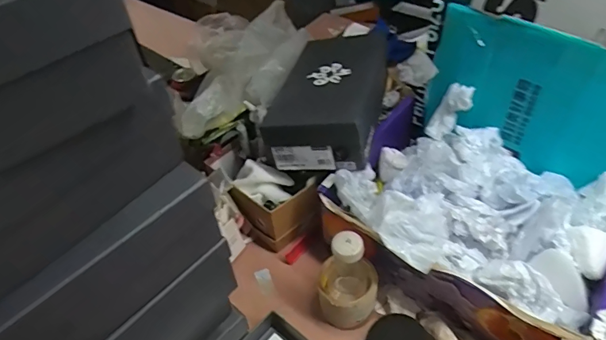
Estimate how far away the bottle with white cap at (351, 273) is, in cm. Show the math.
Opposite edges: (357, 233), (340, 328)
True size ≈ 13.9 cm
Apparent size = √((357 − 340)² + (328 − 233)²) = 97 px
Focal length ≈ 440 px
Depth = focal length × true size / apparent size = 440 × 13.9 / 97 = 63.1 cm
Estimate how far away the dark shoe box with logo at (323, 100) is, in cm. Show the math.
Opposite edges: (357, 35), (357, 170)
True size ≈ 23.7 cm
Apparent size = 170 − 35 = 135 px
Depth = focal length × true size / apparent size = 440 × 23.7 / 135 = 77.2 cm
